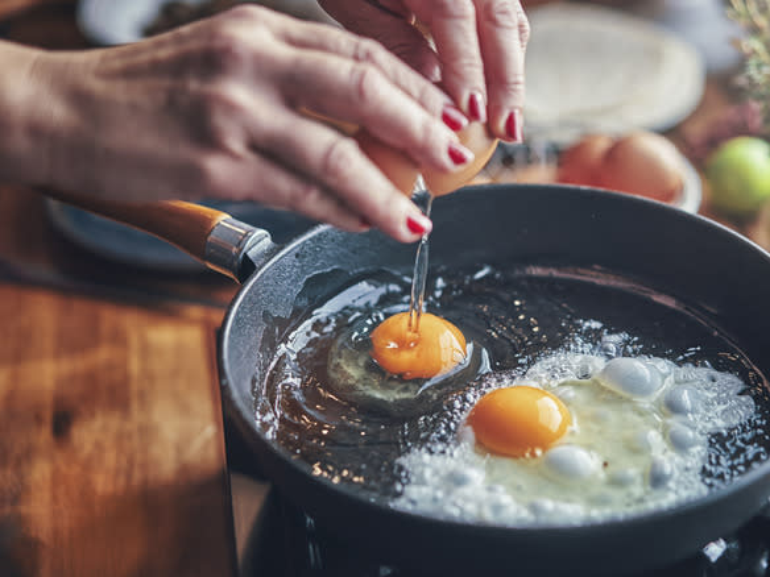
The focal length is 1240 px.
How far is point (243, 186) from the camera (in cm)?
45.0
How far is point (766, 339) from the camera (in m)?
0.563
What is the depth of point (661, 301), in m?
0.607
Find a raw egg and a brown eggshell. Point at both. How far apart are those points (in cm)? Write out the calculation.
Raw egg: at (518, 420), depth: about 52.0 cm
Brown eggshell: at (430, 177), depth: about 50.8 cm
Gap across the image: about 10.8 cm
Depth gap = 52.0 - 50.8 = 1.2 cm
Straight-line distance = sqrt(gap across the image^2 + depth gap^2) = sqrt(10.8^2 + 1.2^2) = 10.9 cm
